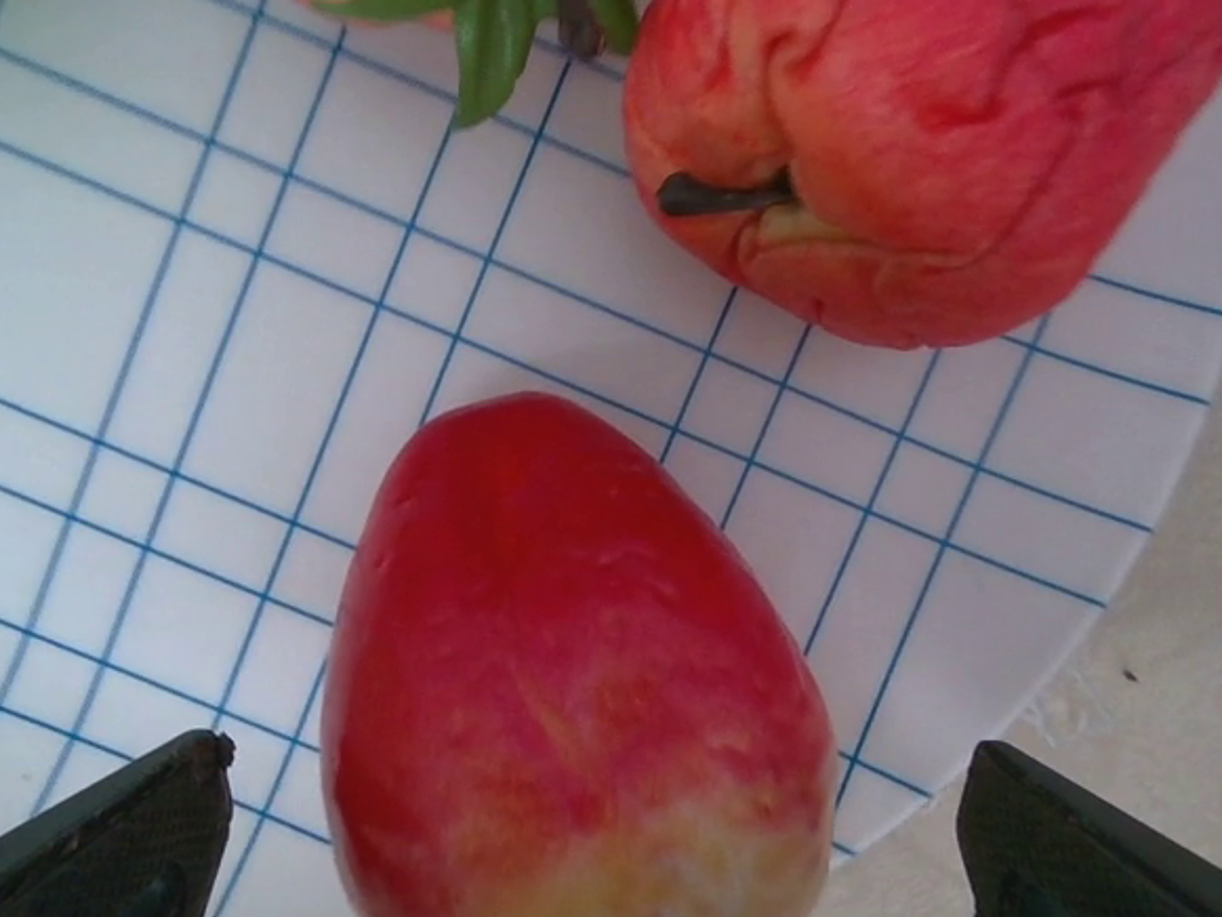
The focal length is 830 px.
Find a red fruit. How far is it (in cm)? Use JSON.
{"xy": [573, 695], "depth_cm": 8.1}
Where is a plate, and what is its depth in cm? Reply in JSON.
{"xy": [173, 316], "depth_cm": 12.4}
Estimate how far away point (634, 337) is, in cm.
12.4
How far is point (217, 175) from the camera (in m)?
0.122
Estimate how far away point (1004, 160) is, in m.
0.070
